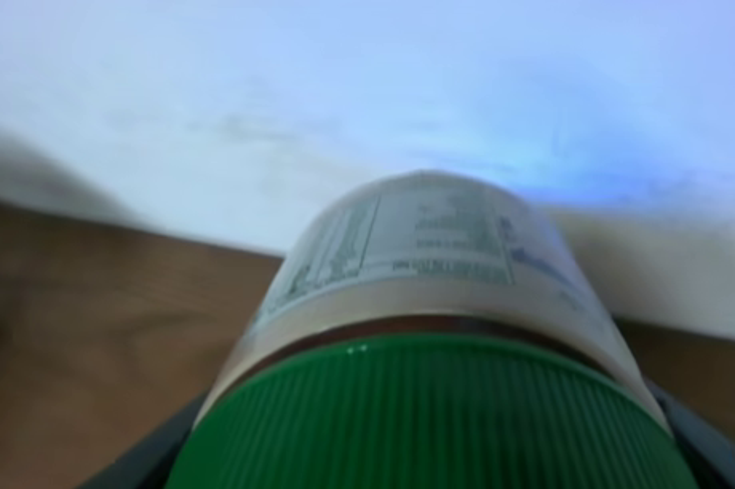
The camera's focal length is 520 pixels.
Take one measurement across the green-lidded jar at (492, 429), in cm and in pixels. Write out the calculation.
Real size ≈ 5.9 cm
Edge pixels: (195, 429), (663, 429)
Size in the image = 663 - 195 = 468 px
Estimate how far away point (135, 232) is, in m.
0.491
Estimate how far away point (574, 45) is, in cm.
22.8
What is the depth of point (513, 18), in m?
0.227
